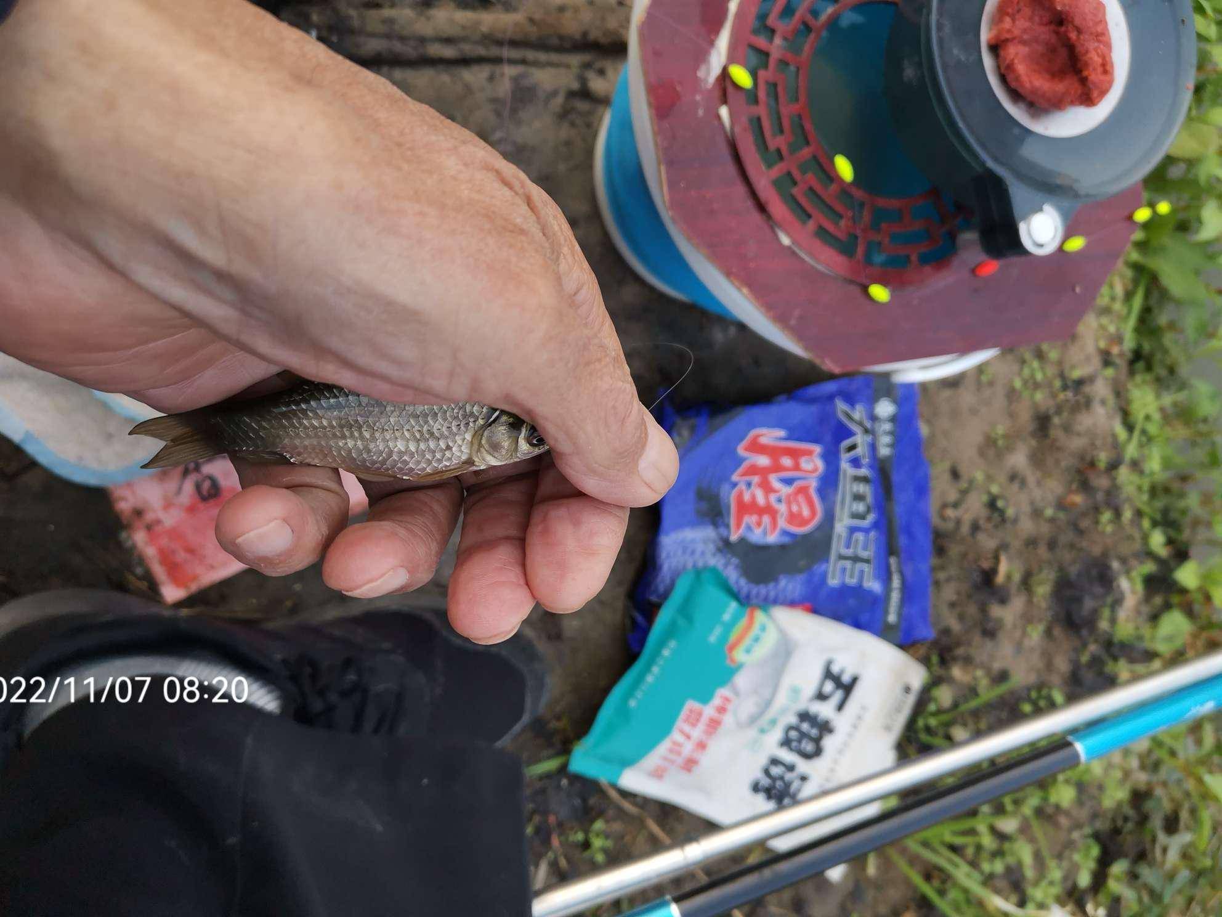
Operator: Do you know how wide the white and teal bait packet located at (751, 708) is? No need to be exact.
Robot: 16 cm
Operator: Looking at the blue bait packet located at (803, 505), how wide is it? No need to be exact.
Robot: 16 cm
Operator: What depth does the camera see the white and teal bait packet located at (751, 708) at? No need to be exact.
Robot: 54 cm
